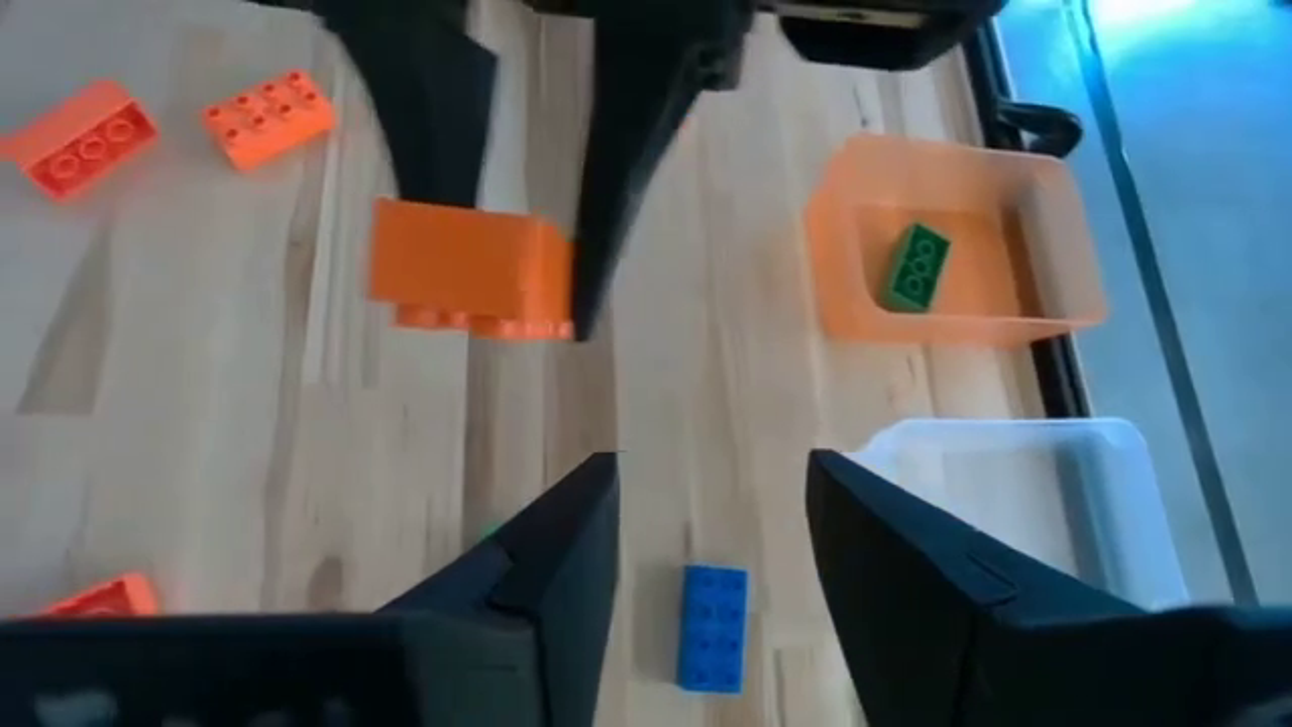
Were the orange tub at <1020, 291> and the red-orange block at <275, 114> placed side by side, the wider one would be the orange tub.
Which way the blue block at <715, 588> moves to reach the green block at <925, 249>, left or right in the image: right.
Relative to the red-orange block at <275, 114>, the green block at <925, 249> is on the right in the image.
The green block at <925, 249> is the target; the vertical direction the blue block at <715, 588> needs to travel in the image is up.
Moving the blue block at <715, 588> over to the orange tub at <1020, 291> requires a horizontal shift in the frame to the right.
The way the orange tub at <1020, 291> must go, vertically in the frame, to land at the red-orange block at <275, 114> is up.
